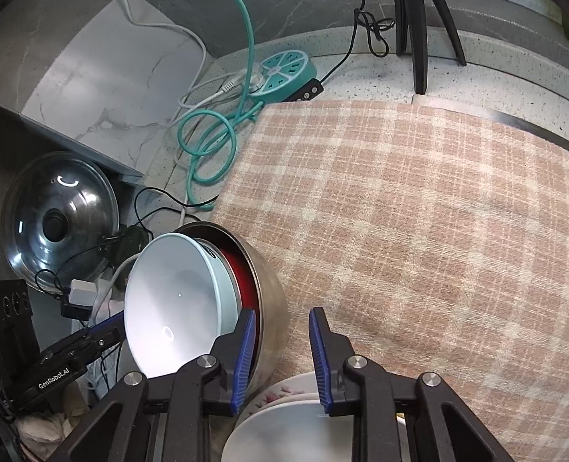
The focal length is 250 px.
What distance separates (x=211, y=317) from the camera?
16.8 centimetres

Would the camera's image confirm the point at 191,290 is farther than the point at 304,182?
No

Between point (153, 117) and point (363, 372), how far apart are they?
47.5 centimetres

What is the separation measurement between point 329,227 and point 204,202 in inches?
7.77

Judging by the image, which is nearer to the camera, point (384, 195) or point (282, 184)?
point (384, 195)

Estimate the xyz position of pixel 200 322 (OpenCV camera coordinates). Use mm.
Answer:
(-64, 69, 170)

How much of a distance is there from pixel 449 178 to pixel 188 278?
0.719 feet

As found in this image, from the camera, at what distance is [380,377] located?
63 millimetres

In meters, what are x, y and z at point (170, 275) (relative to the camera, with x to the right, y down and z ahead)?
(-0.088, 0.034, 0.174)

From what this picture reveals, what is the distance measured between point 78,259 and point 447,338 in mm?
615

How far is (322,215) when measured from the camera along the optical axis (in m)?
0.208

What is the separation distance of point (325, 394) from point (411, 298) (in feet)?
0.385

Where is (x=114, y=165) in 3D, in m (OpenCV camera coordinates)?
(-0.311, -0.128, 0.366)

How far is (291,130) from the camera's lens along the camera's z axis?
10.19 inches

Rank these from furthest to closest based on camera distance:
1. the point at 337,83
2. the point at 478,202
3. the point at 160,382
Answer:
the point at 337,83, the point at 478,202, the point at 160,382

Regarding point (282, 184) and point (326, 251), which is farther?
point (282, 184)

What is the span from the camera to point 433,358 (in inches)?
5.15

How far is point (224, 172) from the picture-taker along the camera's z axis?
327 mm

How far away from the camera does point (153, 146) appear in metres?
0.388

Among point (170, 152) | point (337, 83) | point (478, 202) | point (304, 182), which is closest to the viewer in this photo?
point (478, 202)

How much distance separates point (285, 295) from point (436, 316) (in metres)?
0.121

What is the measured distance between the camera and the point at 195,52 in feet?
1.252

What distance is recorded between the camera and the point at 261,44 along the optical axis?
1.151 ft
